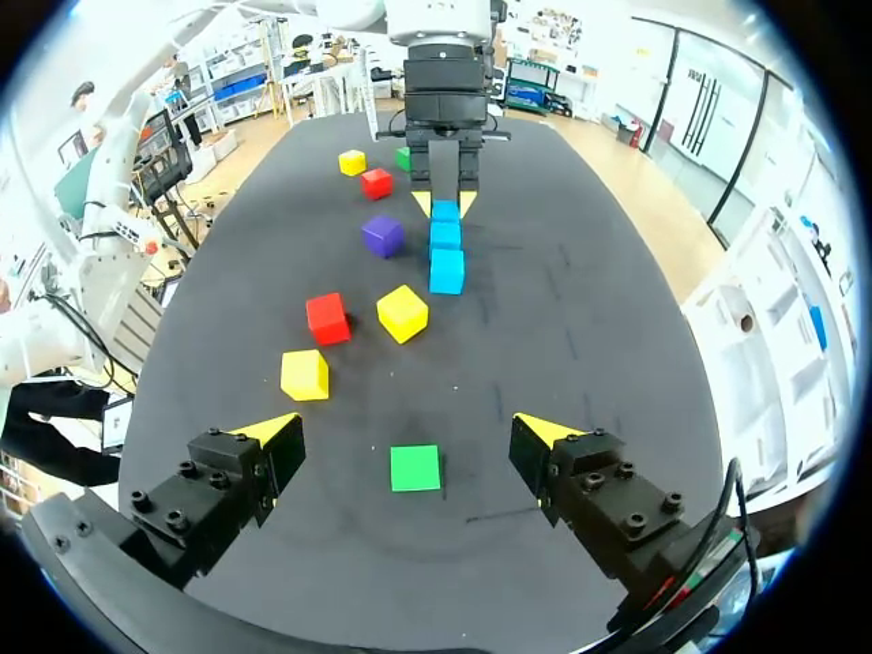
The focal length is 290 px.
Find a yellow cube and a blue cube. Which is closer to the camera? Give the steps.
Yellow cube: pixel (403, 314), depth ≈ 22.7 cm
Blue cube: pixel (446, 262), depth ≈ 25.8 cm
Depths: 22.7 < 25.8
Closer to the camera: yellow cube
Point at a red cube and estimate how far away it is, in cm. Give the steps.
Pixel: (324, 312)
Opposite edges: (321, 297), (333, 343)
Apparent size = sqrt((333 - 321)^2 + (343 - 297)^2) = 48 px
Real size ≈ 4.0 cm
Depth = focal length * real size / apparent size = 290 * 4.0 / 48 = 24.2 cm
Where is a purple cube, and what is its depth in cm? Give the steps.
Pixel: (383, 232)
Opposite edges: (369, 249), (397, 221)
Apparent size = sqrt((397 - 369)^2 + (249 - 221)^2) = 40 px
Real size ≈ 4.1 cm
Depth = focal length * real size / apparent size = 290 * 4.1 / 40 = 29.7 cm
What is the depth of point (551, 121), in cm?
280.9
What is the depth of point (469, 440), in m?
0.201
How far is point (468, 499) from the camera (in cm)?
17.6
